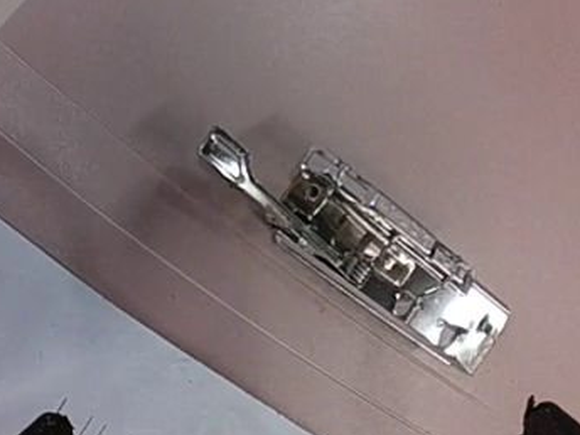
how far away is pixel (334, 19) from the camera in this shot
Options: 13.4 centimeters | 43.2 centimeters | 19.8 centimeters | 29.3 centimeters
19.8 centimeters
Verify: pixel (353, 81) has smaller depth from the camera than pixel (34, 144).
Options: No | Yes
No
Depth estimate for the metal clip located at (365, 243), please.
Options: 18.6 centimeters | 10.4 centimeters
18.6 centimeters
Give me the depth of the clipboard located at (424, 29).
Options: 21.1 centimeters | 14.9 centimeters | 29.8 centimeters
21.1 centimeters
